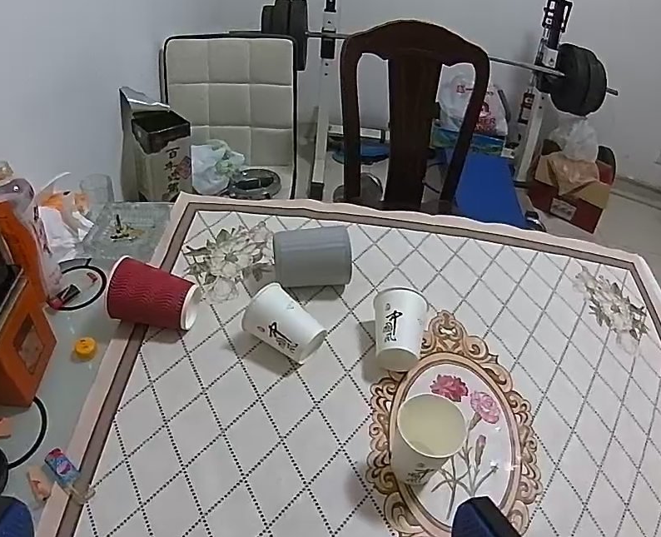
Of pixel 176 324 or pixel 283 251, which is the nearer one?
pixel 176 324

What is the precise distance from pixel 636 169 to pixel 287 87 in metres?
2.27

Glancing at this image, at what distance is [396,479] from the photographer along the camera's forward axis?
0.52m

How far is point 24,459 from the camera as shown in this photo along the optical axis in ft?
1.59

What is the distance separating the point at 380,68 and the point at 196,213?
75.12 inches

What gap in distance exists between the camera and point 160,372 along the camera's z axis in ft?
1.96

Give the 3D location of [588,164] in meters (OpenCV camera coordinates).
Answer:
(1.229, -0.523, 2.173)

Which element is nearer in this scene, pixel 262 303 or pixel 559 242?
pixel 262 303

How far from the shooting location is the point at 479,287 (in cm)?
77.3

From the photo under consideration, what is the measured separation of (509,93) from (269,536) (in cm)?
250.3

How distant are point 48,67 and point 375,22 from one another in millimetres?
1791

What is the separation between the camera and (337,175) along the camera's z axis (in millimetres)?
2430

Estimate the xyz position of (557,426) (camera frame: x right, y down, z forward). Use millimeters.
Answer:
(299, 188, 592)

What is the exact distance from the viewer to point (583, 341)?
0.71m

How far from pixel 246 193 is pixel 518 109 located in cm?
169.2

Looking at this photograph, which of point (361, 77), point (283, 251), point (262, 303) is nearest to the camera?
point (262, 303)

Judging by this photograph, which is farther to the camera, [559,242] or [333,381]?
[559,242]

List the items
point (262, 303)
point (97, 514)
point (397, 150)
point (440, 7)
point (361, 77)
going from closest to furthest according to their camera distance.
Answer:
point (97, 514), point (262, 303), point (397, 150), point (440, 7), point (361, 77)

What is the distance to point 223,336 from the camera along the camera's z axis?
0.65 meters

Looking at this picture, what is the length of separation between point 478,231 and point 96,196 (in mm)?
662

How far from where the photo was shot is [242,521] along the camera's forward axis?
18.37 inches

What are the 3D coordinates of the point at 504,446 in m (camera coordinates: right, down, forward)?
(0.215, 0.202, 0.563)

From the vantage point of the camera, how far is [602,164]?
87.43 inches
